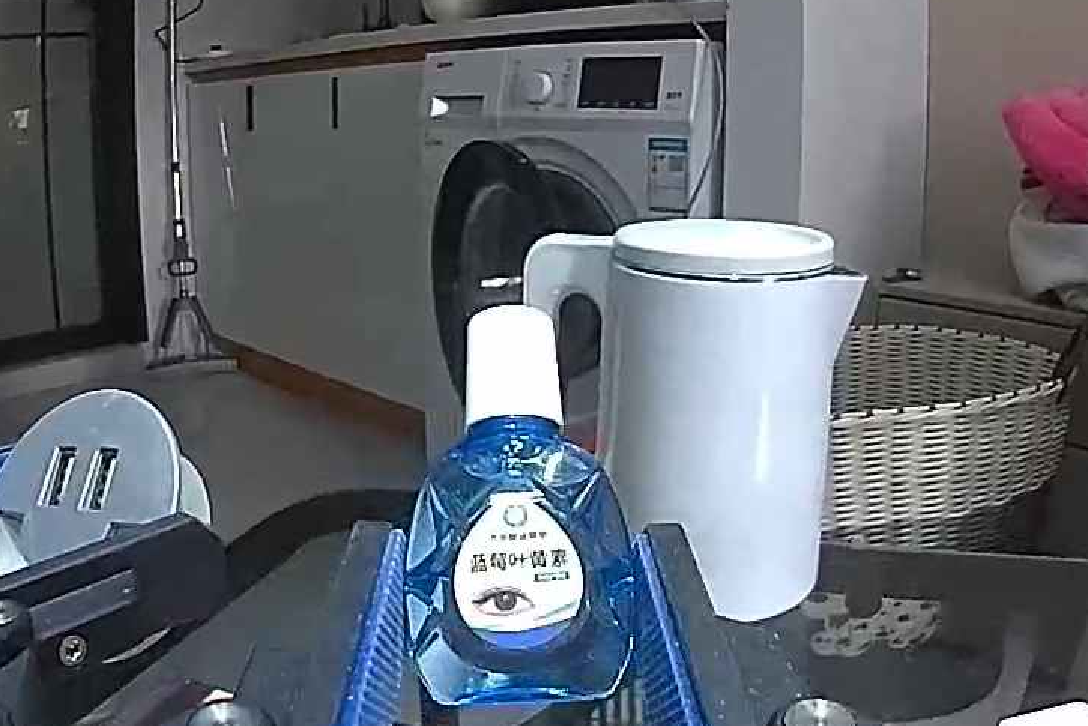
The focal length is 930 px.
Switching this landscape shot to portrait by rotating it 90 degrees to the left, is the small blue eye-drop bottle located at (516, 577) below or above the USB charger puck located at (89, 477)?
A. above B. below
A. above
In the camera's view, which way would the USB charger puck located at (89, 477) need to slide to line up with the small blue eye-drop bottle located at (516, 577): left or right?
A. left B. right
B. right
